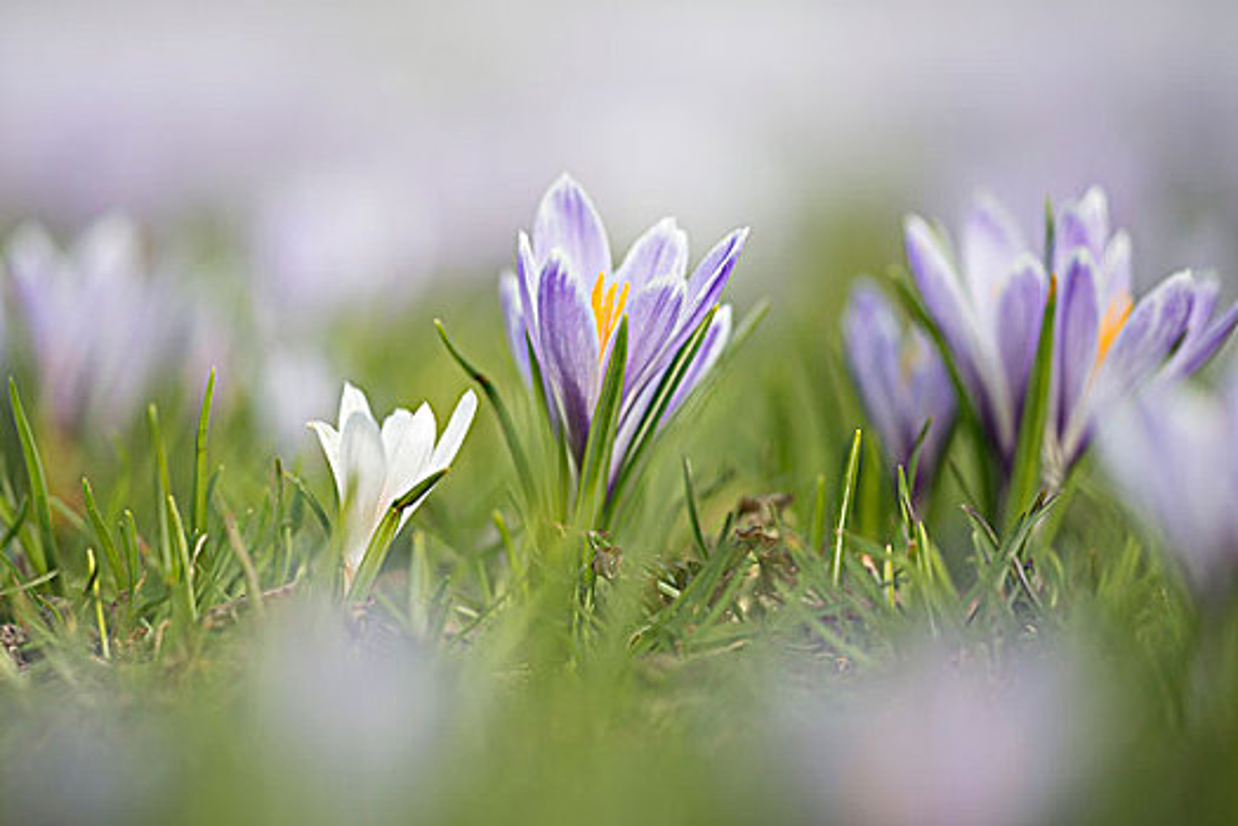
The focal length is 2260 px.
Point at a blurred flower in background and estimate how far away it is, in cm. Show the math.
Location: (899, 381)
Edges: (861, 282), (932, 477)
Apparent size = sqrt((932 - 861)**2 + (477 - 282)**2) = 208 px
Actual size ~ 4.9 cm
Distance from the camera = focal length * actual size / apparent size = 2260 * 4.9 / 208 = 53.2 cm
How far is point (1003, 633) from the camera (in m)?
0.44
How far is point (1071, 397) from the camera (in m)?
0.50
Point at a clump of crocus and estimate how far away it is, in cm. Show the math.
Location: (614, 319)
Edges: (569, 178), (621, 482)
Apparent size = sqrt((621 - 569)**2 + (482 - 178)**2) = 308 px
Actual size ~ 6.4 cm
Distance from the camera = focal length * actual size / apparent size = 2260 * 6.4 / 308 = 47.0 cm
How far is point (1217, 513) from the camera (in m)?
0.42
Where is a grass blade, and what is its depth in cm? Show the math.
Location: (36, 492)
Edges: (10, 378), (57, 591)
Apparent size = sqrt((57 - 10)**2 + (591 - 378)**2) = 218 px
Actual size ~ 4.7 cm
Distance from the camera = focal length * actual size / apparent size = 2260 * 4.7 / 218 = 48.7 cm
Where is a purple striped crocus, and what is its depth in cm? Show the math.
Location: (1081, 322)
Edges: (916, 284), (1208, 357)
Apparent size = sqrt((1208 - 916)**2 + (357 - 284)**2) = 301 px
Actual size ~ 6.6 cm
Distance from the camera = focal length * actual size / apparent size = 2260 * 6.6 / 301 = 49.6 cm
